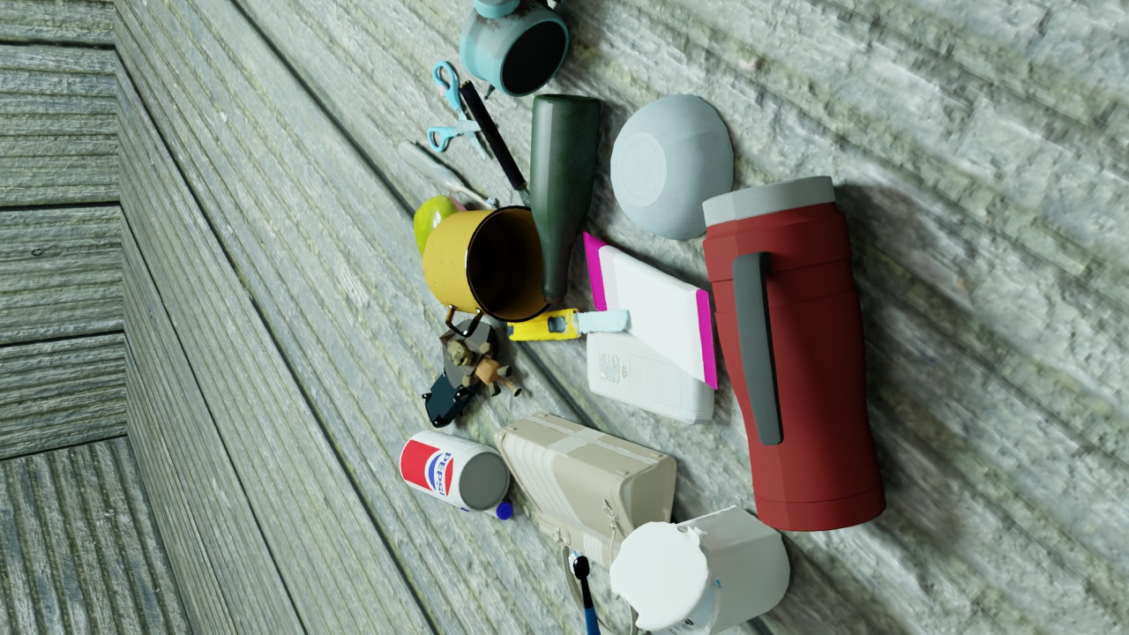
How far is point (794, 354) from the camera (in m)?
0.437
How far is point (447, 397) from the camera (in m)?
0.876
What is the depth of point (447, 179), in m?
0.844
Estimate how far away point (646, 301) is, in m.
0.592
